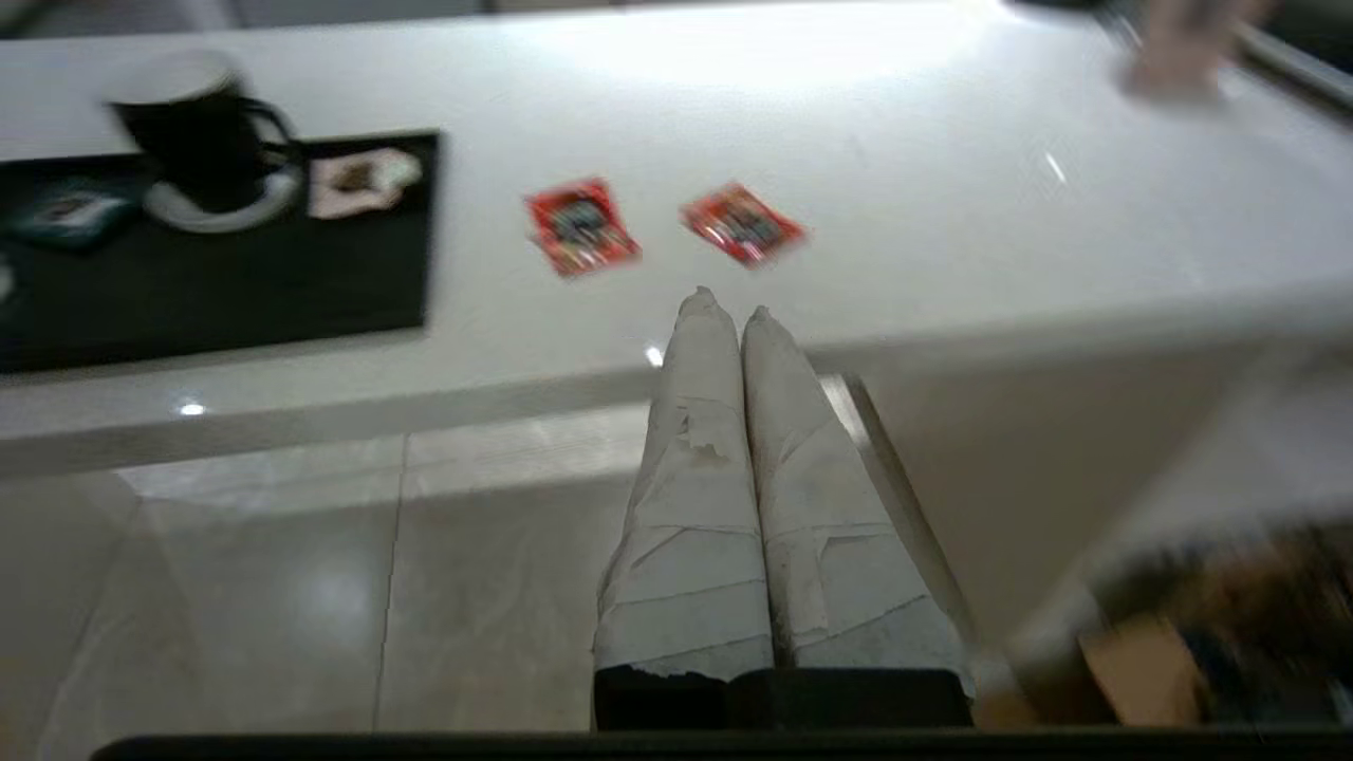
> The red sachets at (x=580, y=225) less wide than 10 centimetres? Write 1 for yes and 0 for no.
1
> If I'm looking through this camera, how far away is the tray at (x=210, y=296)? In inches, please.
18.5 inches.
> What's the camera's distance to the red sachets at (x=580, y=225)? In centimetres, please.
52.2 centimetres.
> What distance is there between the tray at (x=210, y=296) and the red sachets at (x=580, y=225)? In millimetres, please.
263 millimetres.
